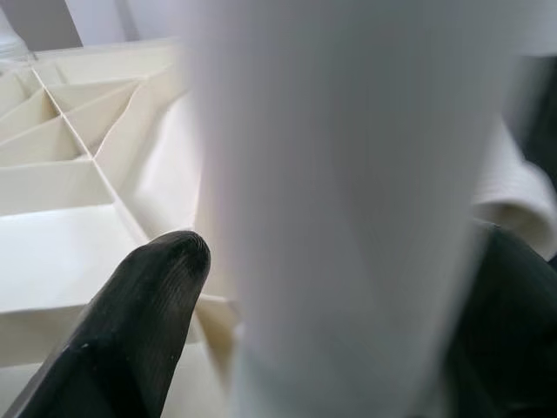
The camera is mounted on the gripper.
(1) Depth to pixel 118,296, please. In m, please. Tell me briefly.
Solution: Somewhere near 0.063 m.
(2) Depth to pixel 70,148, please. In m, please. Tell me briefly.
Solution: Somewhere near 0.254 m.
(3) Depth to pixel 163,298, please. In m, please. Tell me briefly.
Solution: Somewhere near 0.070 m.
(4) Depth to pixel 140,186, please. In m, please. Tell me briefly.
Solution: Somewhere near 0.212 m.
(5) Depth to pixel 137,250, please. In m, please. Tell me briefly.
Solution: Somewhere near 0.076 m.
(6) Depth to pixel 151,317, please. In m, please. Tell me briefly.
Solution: Somewhere near 0.065 m.
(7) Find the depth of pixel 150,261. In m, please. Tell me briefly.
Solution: Close to 0.072 m.
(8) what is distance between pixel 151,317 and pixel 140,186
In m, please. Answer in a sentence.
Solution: My estimate is 0.162 m.
